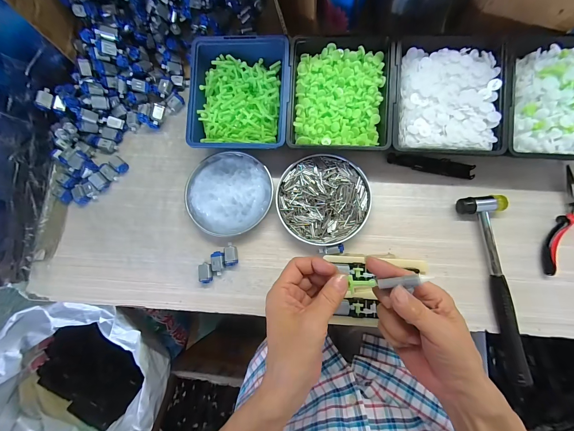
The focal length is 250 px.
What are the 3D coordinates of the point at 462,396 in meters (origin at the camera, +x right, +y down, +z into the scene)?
(0.159, 0.163, 0.228)

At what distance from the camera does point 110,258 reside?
0.39 m

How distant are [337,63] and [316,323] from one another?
0.35m

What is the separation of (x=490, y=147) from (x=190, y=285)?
1.501 feet

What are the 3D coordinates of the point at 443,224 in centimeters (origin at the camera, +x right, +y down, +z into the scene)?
(22.9, 1.3, 36.9)

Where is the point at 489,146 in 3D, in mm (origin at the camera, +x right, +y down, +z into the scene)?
(267, -92, 333)

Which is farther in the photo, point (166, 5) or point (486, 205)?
point (166, 5)

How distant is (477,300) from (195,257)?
406 millimetres

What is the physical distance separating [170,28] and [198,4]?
0.210 ft

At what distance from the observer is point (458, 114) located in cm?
34.5

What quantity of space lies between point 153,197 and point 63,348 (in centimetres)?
61.1

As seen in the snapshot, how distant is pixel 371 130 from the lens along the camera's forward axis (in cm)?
36.2

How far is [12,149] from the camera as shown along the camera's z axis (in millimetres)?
372

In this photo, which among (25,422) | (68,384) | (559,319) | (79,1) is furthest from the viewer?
(68,384)

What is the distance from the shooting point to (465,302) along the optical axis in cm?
35.1

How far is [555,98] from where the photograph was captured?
1.047ft

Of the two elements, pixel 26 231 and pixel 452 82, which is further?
pixel 26 231

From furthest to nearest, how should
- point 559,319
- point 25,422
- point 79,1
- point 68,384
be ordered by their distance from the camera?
1. point 68,384
2. point 25,422
3. point 79,1
4. point 559,319

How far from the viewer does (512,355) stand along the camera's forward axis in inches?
12.71

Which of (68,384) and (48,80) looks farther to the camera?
(68,384)

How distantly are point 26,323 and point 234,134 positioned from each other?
22.16 inches

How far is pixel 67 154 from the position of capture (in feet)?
1.33

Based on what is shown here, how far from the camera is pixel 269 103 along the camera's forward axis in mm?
386
